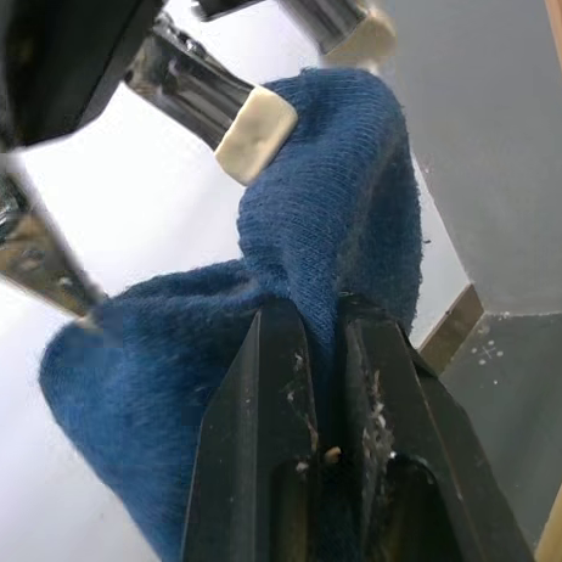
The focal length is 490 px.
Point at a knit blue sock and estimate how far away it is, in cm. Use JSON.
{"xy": [332, 209], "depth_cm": 8.9}
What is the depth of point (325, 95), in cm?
9.7
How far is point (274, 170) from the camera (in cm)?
9.5
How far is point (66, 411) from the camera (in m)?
0.092
